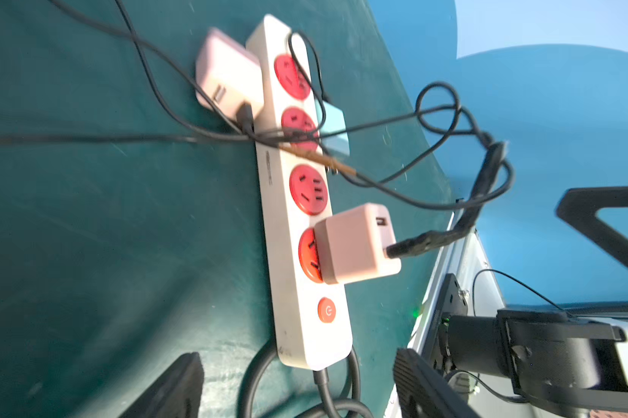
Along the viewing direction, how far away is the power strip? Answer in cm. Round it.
17 centimeters
